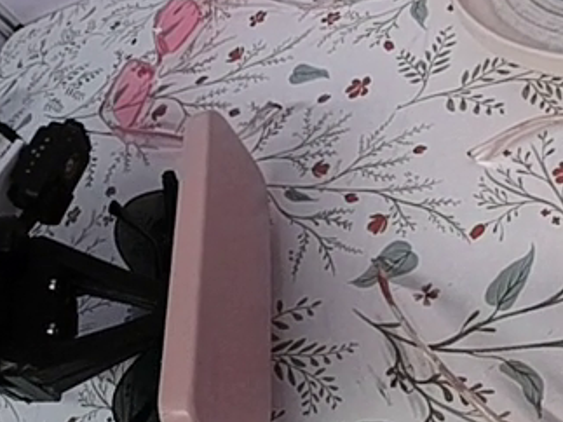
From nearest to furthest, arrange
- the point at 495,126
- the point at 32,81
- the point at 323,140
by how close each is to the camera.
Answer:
1. the point at 495,126
2. the point at 323,140
3. the point at 32,81

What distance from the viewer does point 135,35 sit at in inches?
21.90

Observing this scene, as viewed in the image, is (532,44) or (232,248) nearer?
(232,248)

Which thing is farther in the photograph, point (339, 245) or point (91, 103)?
point (91, 103)

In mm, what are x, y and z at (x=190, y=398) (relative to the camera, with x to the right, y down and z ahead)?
(-29, 63, 191)

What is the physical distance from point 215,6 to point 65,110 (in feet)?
0.582

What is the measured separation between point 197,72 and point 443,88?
8.19 inches

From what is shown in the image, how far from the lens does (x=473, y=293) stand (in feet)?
0.823

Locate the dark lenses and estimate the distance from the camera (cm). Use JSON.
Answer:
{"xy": [140, 415], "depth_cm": 25.8}

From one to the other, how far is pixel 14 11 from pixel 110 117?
0.474 m

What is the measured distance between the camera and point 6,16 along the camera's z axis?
0.818m

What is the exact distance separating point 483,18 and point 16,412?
378mm

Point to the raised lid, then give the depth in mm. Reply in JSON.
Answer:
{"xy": [211, 293], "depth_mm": 223}

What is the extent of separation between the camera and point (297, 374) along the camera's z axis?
271 millimetres

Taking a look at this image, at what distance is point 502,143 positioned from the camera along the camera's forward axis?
0.283 m

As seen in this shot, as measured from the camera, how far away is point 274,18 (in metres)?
0.445

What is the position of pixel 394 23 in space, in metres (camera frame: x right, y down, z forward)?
(0.076, -0.121, 0.372)

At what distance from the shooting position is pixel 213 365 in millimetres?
210

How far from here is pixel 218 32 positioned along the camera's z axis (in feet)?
1.557
